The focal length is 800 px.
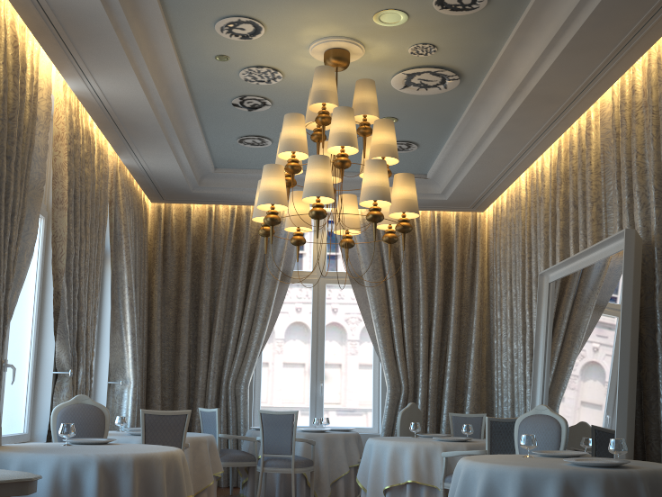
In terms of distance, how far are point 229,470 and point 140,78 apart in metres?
5.98

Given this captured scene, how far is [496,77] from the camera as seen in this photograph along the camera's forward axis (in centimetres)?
762

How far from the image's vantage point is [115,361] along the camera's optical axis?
1016cm

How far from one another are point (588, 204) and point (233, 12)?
12.8 ft

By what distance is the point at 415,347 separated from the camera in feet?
38.3

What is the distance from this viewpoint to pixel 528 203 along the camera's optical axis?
10.1 m

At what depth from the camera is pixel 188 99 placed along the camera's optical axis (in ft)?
27.2

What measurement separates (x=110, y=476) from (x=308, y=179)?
2.63 meters

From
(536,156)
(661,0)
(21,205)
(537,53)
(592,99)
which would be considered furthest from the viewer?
(536,156)

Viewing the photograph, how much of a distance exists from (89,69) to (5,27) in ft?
3.42

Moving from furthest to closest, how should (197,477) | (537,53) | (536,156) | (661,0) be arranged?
(536,156) → (197,477) → (537,53) → (661,0)

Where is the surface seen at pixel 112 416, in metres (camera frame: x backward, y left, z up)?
(-10.12, 2.80, -2.15)

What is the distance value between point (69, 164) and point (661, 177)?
17.7ft

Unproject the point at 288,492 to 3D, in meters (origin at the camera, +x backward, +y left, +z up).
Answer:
(-9.63, 0.52, -2.96)

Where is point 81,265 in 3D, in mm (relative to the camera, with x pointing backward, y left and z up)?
(-8039, 2532, -169)

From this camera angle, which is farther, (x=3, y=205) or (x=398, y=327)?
(x=398, y=327)

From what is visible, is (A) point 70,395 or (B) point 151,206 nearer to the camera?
(A) point 70,395

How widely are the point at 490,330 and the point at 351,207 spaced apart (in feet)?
16.8

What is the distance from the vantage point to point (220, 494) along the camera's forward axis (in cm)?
1020

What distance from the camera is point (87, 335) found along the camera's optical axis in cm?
818

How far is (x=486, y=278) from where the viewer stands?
39.4 ft

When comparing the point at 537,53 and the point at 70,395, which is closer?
the point at 537,53

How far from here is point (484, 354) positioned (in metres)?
11.8
